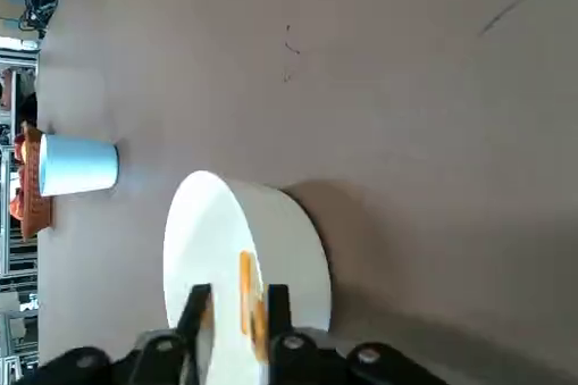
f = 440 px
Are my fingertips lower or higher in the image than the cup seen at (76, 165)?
lower
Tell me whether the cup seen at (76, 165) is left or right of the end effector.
left
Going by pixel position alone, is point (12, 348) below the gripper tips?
yes
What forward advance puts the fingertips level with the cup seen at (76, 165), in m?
0.362 metres
